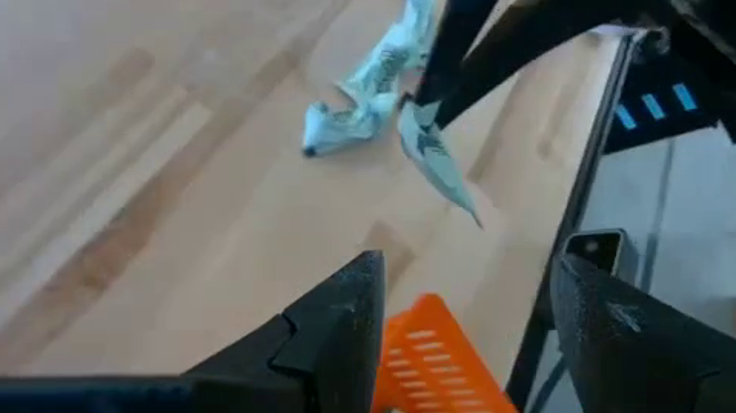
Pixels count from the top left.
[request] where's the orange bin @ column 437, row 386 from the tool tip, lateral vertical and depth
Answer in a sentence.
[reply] Relative to the gripper's fingertips, the orange bin @ column 437, row 386 is positioned 0.7 cm to the left, 10.9 cm down and 9.1 cm forward.
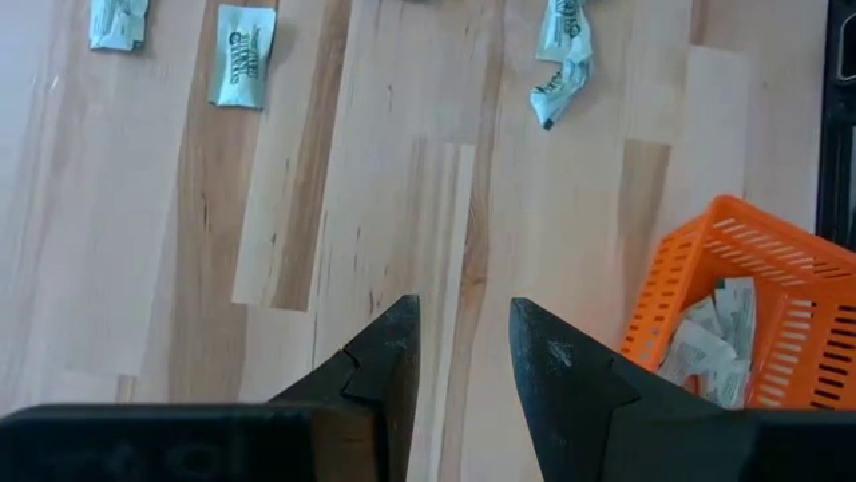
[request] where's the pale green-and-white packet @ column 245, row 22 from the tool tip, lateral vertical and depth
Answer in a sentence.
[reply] Relative to the gripper's fingertips, the pale green-and-white packet @ column 245, row 22 is positioned 12.3 cm to the left, 9.3 cm up and 19.2 cm forward.
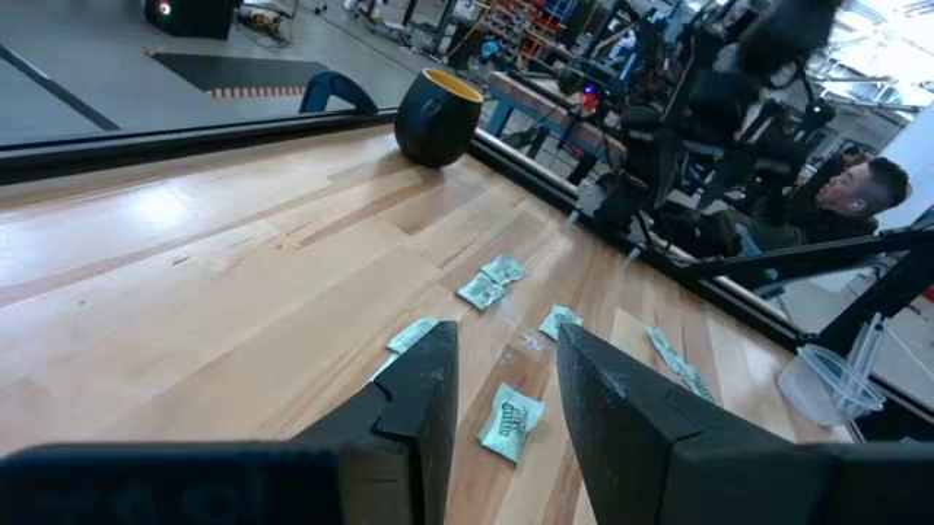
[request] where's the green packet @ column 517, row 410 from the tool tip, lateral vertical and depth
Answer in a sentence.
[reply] Relative to the gripper's fingertips, the green packet @ column 517, row 410 is positioned 2.2 cm to the right, 15.3 cm down and 18.1 cm forward.
